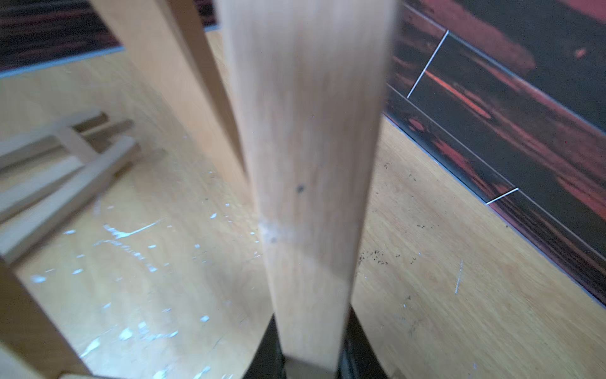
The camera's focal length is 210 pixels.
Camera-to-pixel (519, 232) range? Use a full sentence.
Pixel (519, 232) has a depth from the camera of 35.7 centimeters.
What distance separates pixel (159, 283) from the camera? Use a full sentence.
The depth at pixel (159, 283) is 23.1 centimeters.
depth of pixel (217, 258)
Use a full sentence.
The distance from the camera to pixel (217, 258) is 25.2 centimeters.
